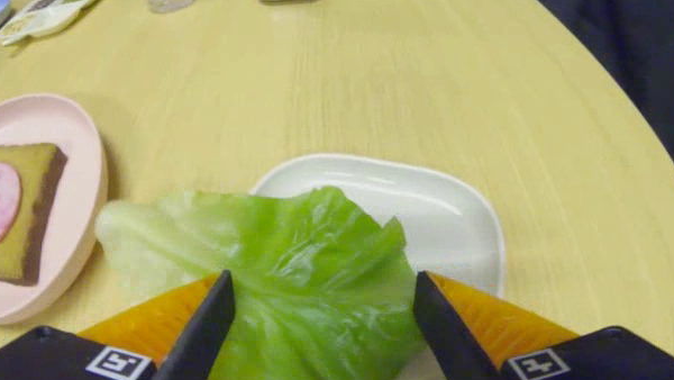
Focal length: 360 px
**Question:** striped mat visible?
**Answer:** nope

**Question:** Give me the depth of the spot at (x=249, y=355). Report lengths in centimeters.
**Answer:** 13.2

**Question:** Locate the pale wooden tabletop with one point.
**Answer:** (x=397, y=72)

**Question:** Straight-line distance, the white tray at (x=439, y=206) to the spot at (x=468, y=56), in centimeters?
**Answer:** 18.7

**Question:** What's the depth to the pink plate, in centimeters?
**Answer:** 20.5

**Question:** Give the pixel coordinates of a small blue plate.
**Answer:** not in view

